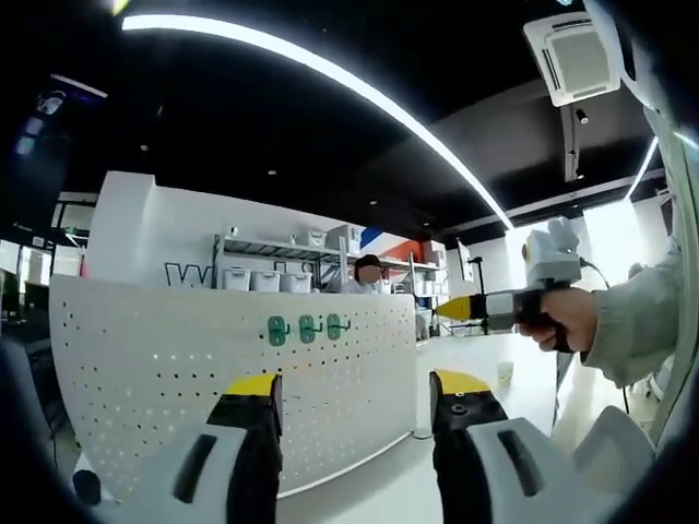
1. Pixel (x=381, y=462) is it farther from camera than pixel (x=387, y=170)? (Y/N)
N
2. How far from the camera would you say pixel (x=477, y=240) is? A rough figure will do. Say it as you would aloud.
five thousand three hundred sixty-three millimetres
3. Which of pixel (x=475, y=418) and pixel (x=511, y=302) is the camera farther from?
pixel (x=511, y=302)
4. Not the pixel distance, the real one: how far is pixel (x=387, y=170) from pixel (x=477, y=240)? A rough figure will do. Say it as you would aloud.
three thousand seven hundred twenty-two millimetres
5. Depth estimate for pixel (x=251, y=396), please. A rough figure will do. Say it as you would aloud.
seventy-six millimetres
6. From this vantage point, how far off is pixel (x=478, y=103)? A rough figure will do. Say it as you would aloud.
one thousand seven hundred fifty-one millimetres
7. Estimate how far pixel (x=475, y=418) lies from pixel (x=251, y=396) in the physical scene. A rough figure will do. Say it as you would aloud.
eighty-eight millimetres
8. Using depth, how far is pixel (x=478, y=103) from pixel (x=381, y=462)? A rough figure will do. Say it as you would aloud.
two thousand eight hundred eighty-seven millimetres
